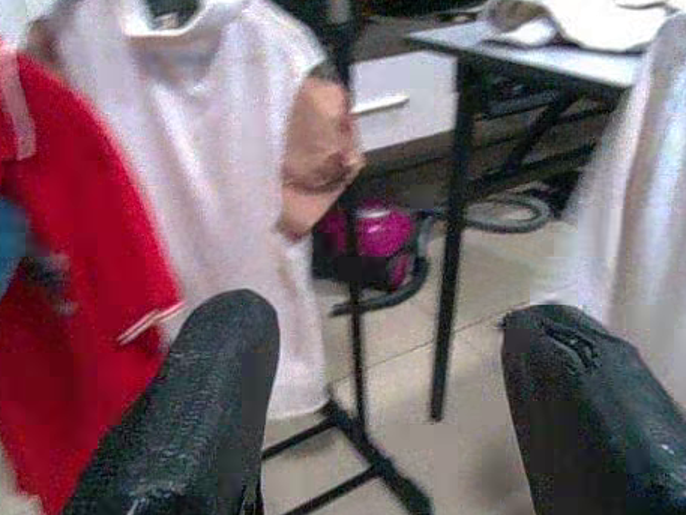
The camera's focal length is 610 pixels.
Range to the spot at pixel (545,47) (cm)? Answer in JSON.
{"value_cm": 70}
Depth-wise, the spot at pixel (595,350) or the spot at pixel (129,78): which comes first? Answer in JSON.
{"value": "spot at pixel (595,350)"}
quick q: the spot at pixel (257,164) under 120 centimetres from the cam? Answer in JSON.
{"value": true}
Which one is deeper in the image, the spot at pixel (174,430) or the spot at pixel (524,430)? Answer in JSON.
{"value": "spot at pixel (524,430)"}
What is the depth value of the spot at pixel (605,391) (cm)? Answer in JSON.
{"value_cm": 7}
